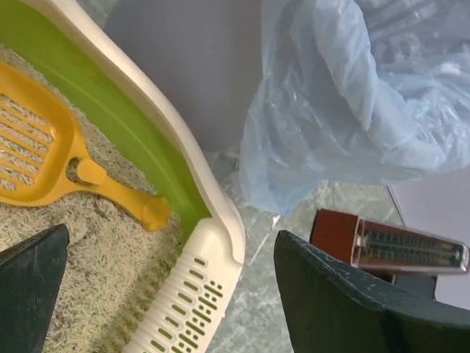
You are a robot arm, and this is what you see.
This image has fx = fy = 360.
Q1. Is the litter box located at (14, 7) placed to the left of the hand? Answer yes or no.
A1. Yes

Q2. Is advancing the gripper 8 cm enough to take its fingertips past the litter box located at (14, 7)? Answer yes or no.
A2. No

